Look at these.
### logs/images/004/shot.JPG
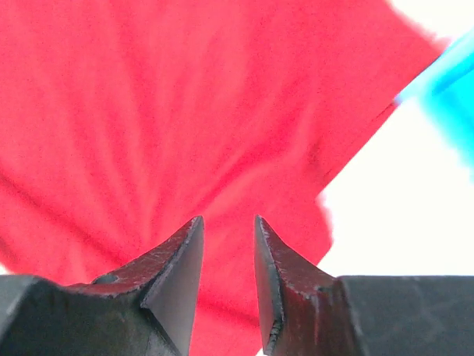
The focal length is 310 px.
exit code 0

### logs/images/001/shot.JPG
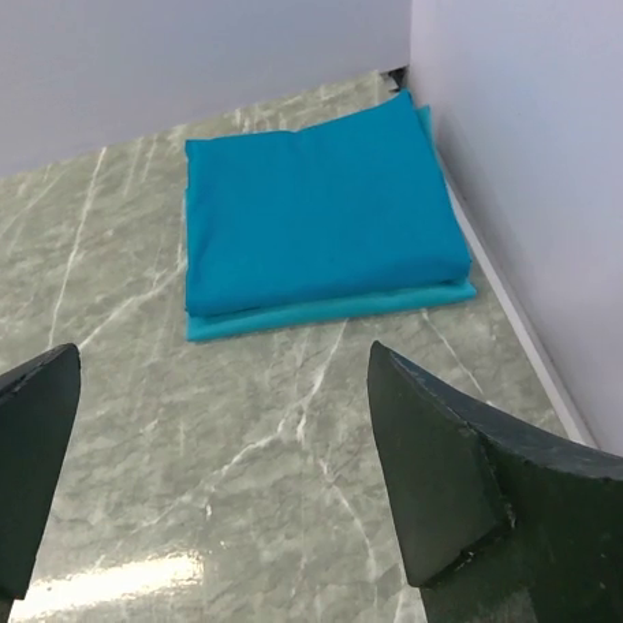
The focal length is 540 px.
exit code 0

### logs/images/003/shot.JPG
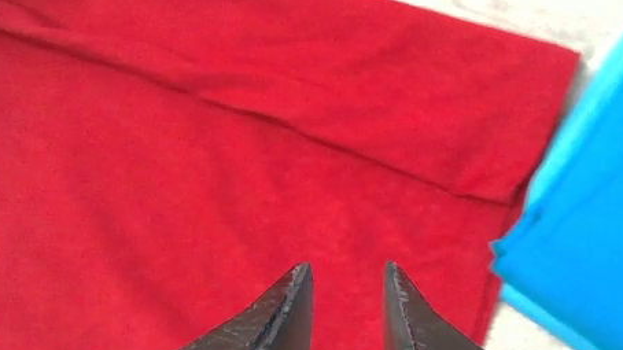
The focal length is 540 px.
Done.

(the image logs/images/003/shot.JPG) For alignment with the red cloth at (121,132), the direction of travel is left.
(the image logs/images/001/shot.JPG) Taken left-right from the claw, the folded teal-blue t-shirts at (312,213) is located 6.6 cm to the right.
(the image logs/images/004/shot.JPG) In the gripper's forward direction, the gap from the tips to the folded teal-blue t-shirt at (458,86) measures 14.6 cm.
